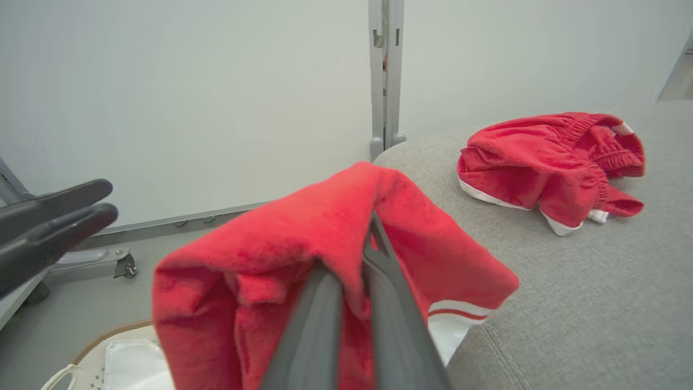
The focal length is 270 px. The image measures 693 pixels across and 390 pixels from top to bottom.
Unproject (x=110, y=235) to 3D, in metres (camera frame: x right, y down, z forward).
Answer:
(-0.752, 0.133, 0.819)

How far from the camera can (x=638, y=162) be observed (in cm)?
26.0

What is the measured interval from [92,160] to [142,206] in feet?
0.543

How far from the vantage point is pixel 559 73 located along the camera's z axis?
754 millimetres

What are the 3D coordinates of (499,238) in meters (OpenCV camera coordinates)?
(0.157, 0.046, 0.270)

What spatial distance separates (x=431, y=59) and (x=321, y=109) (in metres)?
0.308

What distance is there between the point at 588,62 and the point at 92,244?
1.607 meters

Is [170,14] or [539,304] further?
[170,14]

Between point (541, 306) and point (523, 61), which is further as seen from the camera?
point (523, 61)

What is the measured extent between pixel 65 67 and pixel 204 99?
0.937 feet

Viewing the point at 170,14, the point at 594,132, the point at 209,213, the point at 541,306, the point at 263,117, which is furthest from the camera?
the point at 209,213

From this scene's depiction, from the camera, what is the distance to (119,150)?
65.8cm

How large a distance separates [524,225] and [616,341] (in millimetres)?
119

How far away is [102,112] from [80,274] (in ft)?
1.605

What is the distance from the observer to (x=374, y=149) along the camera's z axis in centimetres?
77.3

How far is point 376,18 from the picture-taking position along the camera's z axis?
0.605m

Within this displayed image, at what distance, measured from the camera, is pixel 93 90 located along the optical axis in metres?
0.572

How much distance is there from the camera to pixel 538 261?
0.792 feet

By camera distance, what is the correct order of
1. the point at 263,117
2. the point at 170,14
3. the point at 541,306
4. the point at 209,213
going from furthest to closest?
1. the point at 209,213
2. the point at 263,117
3. the point at 170,14
4. the point at 541,306

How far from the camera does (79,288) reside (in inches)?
27.37

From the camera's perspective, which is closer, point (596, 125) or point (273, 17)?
point (596, 125)

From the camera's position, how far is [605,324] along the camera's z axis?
19.1cm

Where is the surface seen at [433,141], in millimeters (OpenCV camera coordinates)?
(150, -89, 455)
